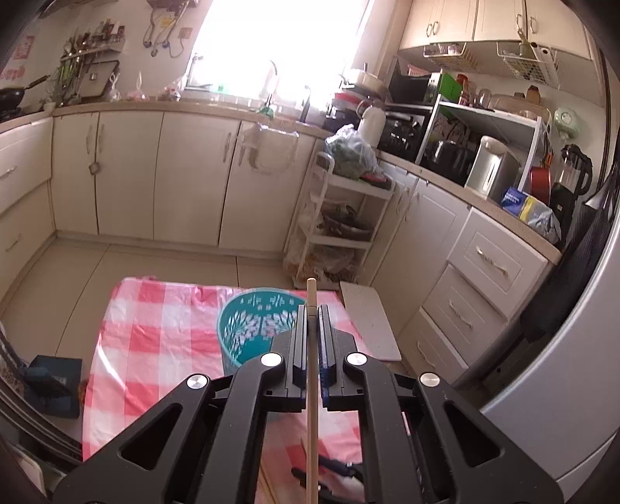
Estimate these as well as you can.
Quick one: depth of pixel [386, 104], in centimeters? 134.4cm
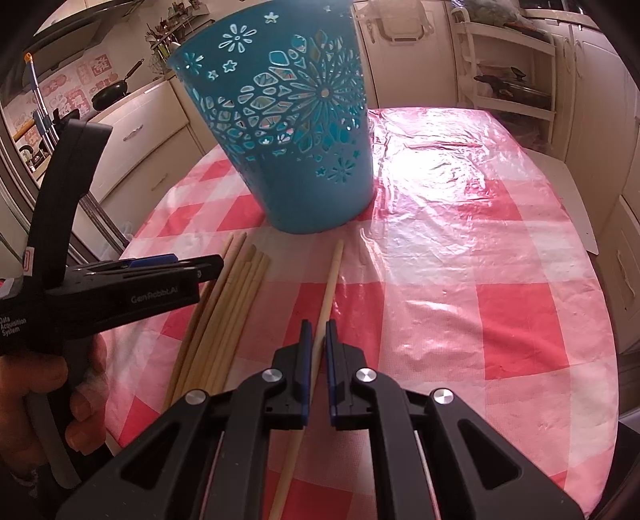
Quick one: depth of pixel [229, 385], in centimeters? 12.5cm
